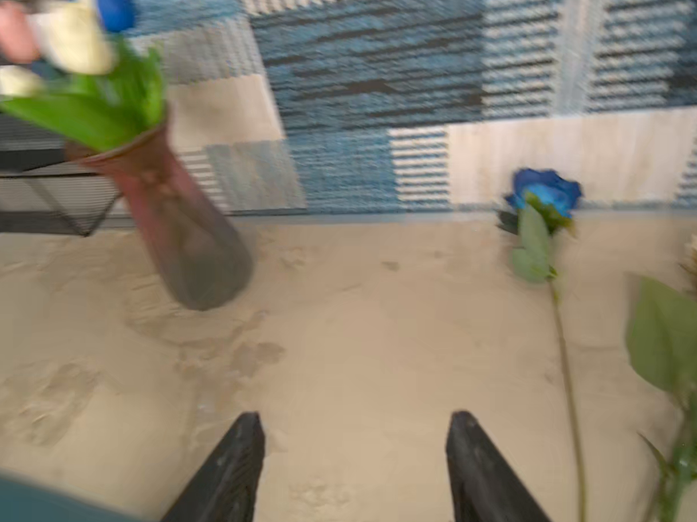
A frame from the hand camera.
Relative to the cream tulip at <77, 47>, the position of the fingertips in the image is lower.
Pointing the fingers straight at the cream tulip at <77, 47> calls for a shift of 214 mm left and 63 mm up.
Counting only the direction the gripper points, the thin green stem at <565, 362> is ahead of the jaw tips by 189 mm.
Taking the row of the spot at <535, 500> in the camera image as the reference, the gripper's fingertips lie above it.
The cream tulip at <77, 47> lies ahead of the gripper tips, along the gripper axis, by 268 mm.
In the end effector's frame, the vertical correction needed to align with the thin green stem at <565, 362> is 173 mm down.
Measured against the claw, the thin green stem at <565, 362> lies right.
